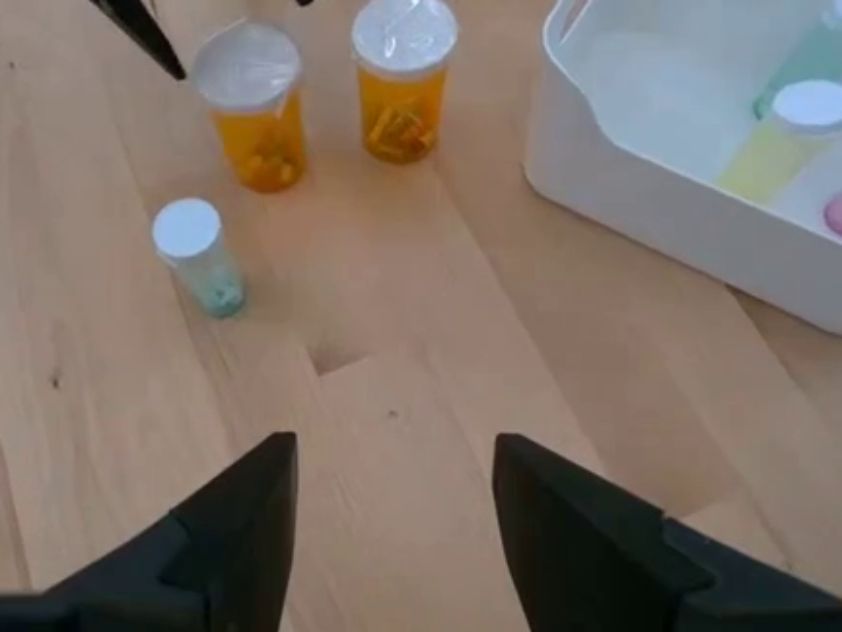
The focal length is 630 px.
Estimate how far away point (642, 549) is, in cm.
6.6
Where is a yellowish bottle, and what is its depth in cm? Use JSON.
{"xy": [804, 125], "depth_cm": 23.7}
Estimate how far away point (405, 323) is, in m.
0.290
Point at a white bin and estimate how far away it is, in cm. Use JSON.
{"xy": [656, 67], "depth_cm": 33.3}
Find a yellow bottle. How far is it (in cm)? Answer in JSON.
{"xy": [245, 65], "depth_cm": 26.3}
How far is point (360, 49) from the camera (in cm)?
26.4
